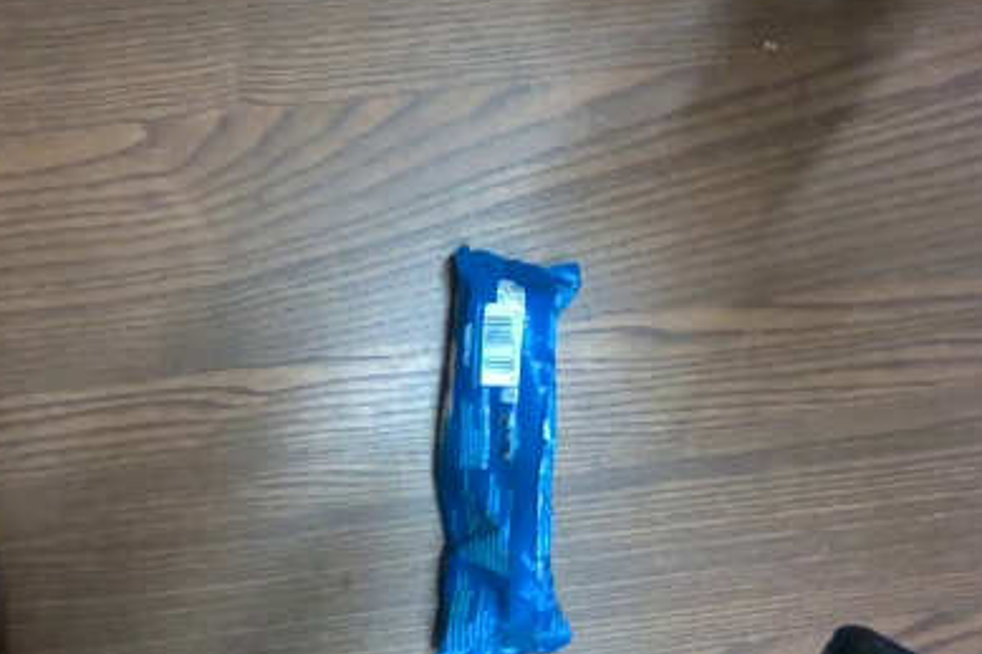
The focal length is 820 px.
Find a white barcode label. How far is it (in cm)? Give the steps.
Position in the image: (501, 314)
Opposite edges: (498, 384), (505, 288)
Span in the image = √((505 - 498)² + (384 - 288)²) = 96 px
Actual span ≈ 4.3 cm
Depth = focal length · actual span / span in the image = 820 · 4.3 / 96 = 36.7 cm
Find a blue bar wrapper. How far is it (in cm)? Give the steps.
Position in the image: (501, 619)
Opposite edges: (438, 458), (551, 462)
Span in the image = √((551 - 438)² + (462 - 458)²) = 113 px
Actual span ≈ 5.1 cm
Depth = focal length · actual span / span in the image = 820 · 5.1 / 113 = 37.0 cm
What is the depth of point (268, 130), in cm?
39.6
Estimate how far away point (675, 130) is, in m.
0.407
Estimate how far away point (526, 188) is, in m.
0.401
